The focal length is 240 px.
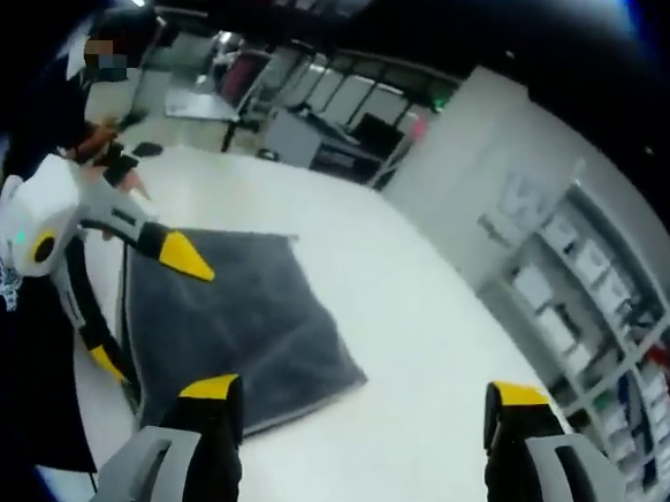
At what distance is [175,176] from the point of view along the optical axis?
509mm

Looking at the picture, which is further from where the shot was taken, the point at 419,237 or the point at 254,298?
the point at 419,237

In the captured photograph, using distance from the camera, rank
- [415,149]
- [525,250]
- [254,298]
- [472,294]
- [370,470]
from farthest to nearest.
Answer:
[415,149], [525,250], [472,294], [254,298], [370,470]

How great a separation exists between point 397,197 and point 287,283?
2.733 m

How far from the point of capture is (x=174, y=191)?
18.27 inches

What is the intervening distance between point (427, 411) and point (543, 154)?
2812mm

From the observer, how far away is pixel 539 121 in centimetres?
169.1

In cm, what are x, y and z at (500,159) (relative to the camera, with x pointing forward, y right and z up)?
(208.7, 176.0, 105.6)

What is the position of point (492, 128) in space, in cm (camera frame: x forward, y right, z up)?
(204.2, 168.0, 141.7)

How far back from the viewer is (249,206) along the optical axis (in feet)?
1.872

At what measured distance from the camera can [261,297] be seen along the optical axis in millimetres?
363

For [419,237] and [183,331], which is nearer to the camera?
[183,331]

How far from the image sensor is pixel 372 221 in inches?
35.45

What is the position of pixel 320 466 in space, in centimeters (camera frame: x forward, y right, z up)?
(20.7, -2.5, -25.6)

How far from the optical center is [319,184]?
0.927 m

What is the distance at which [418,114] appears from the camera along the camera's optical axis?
126.17 inches

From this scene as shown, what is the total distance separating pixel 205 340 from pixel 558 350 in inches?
97.78

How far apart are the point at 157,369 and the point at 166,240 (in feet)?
0.562

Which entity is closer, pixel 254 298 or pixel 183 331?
pixel 183 331

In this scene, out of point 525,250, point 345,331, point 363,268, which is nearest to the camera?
point 345,331

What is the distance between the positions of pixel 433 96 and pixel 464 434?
403.3 cm

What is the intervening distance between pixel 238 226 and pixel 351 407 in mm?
406

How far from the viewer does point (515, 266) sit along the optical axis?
183.0 centimetres
